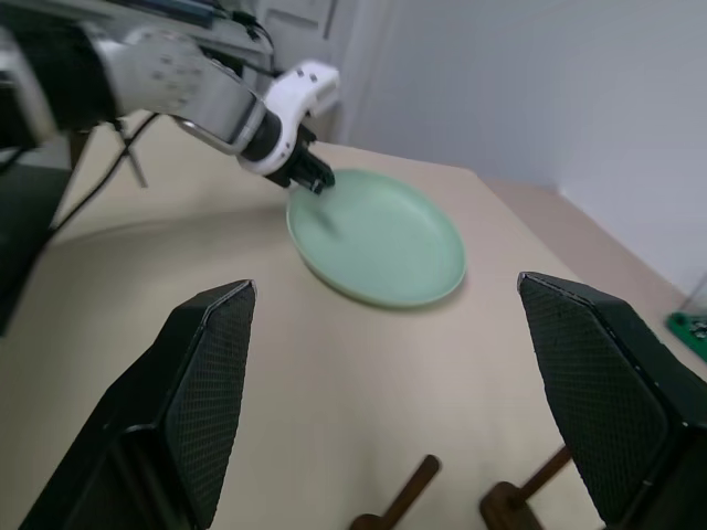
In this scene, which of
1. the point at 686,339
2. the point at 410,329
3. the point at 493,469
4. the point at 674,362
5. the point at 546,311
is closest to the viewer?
the point at 674,362

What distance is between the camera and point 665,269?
0.657 metres

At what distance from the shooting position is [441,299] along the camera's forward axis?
430mm

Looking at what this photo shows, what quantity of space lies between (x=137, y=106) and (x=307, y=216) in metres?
0.215

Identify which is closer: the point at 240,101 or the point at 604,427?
the point at 604,427

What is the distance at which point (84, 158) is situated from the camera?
44.6cm

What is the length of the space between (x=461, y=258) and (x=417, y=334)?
136 millimetres

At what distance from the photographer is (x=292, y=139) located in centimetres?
39.1

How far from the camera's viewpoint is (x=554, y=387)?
0.087m

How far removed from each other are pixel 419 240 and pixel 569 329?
0.436 metres

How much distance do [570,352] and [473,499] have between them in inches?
9.34

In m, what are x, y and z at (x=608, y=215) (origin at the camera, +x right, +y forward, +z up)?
(0.444, 0.739, 0.088)

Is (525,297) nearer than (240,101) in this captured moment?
Yes

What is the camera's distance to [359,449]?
279 millimetres

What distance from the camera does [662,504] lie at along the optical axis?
61 millimetres

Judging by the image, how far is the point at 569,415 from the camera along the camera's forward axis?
0.264 ft

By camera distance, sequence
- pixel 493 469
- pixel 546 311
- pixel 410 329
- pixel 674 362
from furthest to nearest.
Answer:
pixel 410 329 > pixel 493 469 > pixel 546 311 > pixel 674 362

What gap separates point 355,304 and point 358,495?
169 millimetres

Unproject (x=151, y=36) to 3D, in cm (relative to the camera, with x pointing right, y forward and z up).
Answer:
(-12.8, 28.2, 15.1)

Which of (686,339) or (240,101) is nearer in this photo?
(240,101)

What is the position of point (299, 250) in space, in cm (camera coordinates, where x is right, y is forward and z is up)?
(-4.6, 42.0, 1.6)

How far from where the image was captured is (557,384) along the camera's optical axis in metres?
0.085

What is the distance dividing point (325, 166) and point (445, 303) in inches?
7.24
